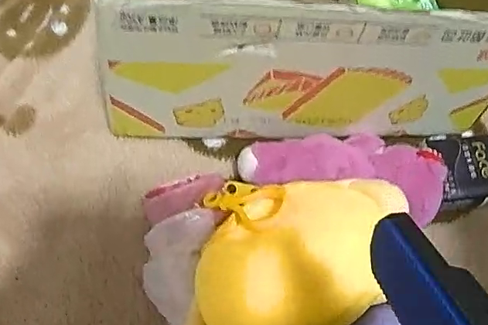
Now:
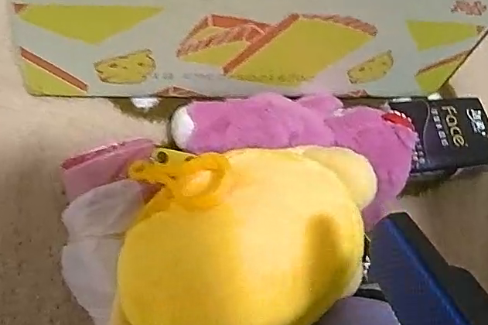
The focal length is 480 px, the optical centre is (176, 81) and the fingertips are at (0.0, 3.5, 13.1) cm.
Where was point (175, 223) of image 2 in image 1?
[242, 242]
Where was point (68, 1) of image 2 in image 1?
[154, 59]
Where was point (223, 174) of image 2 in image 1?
[282, 202]
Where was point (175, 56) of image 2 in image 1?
[241, 104]
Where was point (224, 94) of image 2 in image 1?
[283, 135]
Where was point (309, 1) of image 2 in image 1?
[354, 57]
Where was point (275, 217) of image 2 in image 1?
[323, 237]
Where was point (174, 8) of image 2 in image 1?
[242, 64]
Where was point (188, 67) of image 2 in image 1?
[252, 113]
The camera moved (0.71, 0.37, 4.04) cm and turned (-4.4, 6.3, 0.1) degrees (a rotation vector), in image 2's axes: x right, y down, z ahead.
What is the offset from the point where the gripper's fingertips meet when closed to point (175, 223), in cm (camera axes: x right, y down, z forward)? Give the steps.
In image 1: (242, 242)
Lens distortion: too large to triangulate
Estimated depth ≈ 16.1 cm
Right of the camera = (x − centre x) × depth / focal length = (175 − 176) × 16.1 / 480 = 0.0 cm
Down from the camera = (y − centre y) × depth / focal length = (223 − 81) × 16.1 / 480 = 4.8 cm
Offset = (right, down, depth) − fingertips = (0.0, 4.8, 16.1) − (0.0, 3.5, 13.1) = (0.0, 1.3, 3.0) cm
Would closing now pinch that exact spot? no
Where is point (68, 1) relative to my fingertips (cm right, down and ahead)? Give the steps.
In image 1: (154, 59)
Lens distortion: too large to triangulate
Estimated depth ≈ 18.2 cm
Right of the camera = (x − centre x) × depth / focal length = (68 − 176) × 18.2 / 480 = -4.1 cm
Down from the camera = (y − centre y) × depth / focal length = (1 − 81) × 18.2 / 480 = -3.0 cm
Offset = (right, down, depth) − fingertips = (-4.1, -3.0, 18.2) − (0.0, 3.5, 13.1) = (-4.1, -6.5, 5.1) cm
Would closing now pinch that exact spot? no
